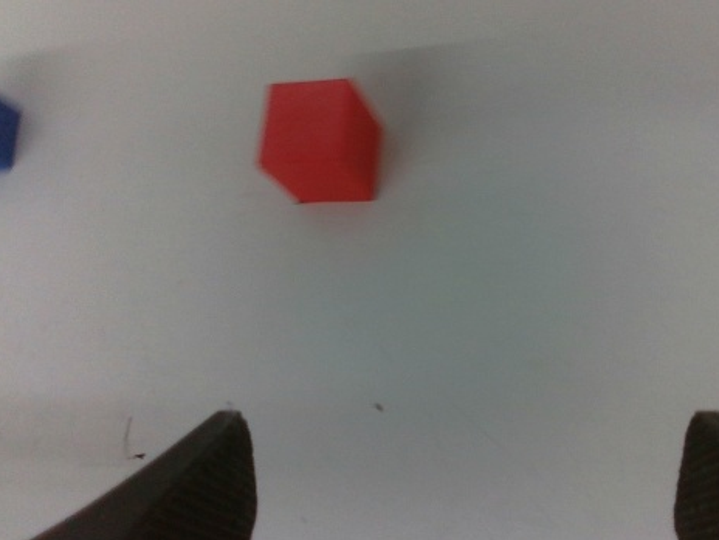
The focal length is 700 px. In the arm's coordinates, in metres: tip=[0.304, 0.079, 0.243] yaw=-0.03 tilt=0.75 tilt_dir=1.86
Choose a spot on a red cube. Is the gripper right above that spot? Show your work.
Red cube: at (319, 152)
Spot straight below the gripper: (582, 514)
Gap right in the picture ≈ -0.116 m
Gap up in the picture ≈ 0.176 m
Picture right, in the arm's axes = (cos(yaw), sin(yaw)) = (cos(-0.03), sin(-0.03)) = (1.000, -0.030)
Picture up, in the arm's axes = (-sin(yaw), cos(yaw)) = (0.030, 1.000)
Move = gap right × picture right + gap up × picture up = -0.116 × (1.000, -0.030) + 0.176 × (0.030, 1.000) = (-0.111, 0.179) m
New position = tip + move = (0.304, 0.079) + (-0.111, 0.179) = (0.193, 0.258) m
Length of the move = √((-0.111)² + 0.179²) = 0.211 m
Lined up (within 0.02 m)? 0.211 ≥ 0.02, so no
